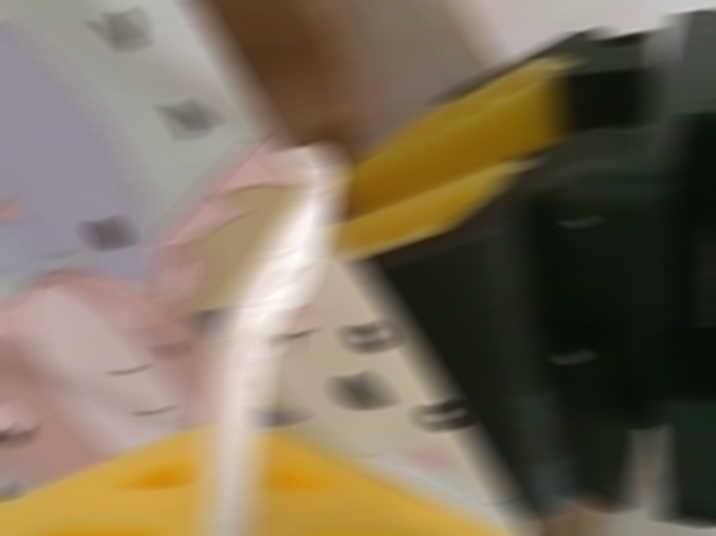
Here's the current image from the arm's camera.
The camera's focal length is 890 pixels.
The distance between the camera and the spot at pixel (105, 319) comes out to 6.2 inches.
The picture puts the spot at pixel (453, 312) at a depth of 5.6 inches.
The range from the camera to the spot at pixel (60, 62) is 5.1 inches.
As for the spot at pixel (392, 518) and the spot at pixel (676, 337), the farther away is the spot at pixel (676, 337).
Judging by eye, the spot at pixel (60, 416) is 6.9 inches from the camera.
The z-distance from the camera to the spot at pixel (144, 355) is 6.2 inches.
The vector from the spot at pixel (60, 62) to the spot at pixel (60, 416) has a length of 3.1 inches.
